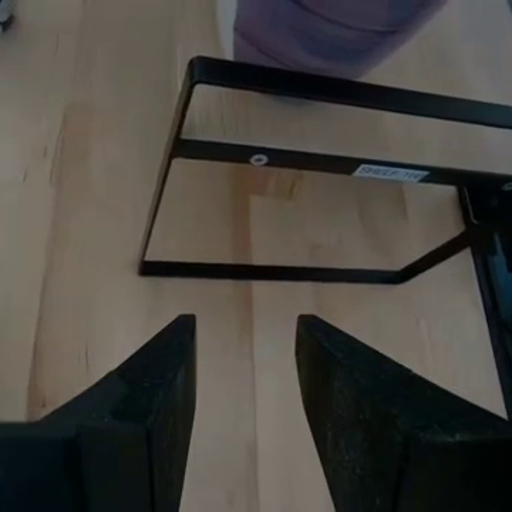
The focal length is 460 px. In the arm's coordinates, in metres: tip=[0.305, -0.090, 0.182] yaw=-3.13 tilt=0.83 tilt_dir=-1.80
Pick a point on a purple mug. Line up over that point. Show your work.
Purple mug: pixel (330, 37)
Spot straight below the gripper: (152, 428)
Error right in the picture ≈ 0.028 m
Error up in the picture ≈ 0.104 m
Picture right, in the arm's axes = (cos(yaw), sin(yaw)) = (cos(-3.13), sin(-3.13)) = (-1.000, -0.012)
Picture up, in the arm's axes = (-sin(yaw), cos(yaw)) = (0.012, -1.000)
Move = error right × picture right + error up × picture up = 0.028 × (-1.000, -0.012) + 0.104 × (0.012, -1.000) = (-0.027, -0.104) m
New position = tip + move = (0.305, -0.090) + (-0.027, -0.104) = (0.278, -0.194) m
Length of the move = √((-0.027)² + (-0.104)²) = 0.107 m
Lined up already (within 0.02 m)? 0.107 ≥ 0.02, so no
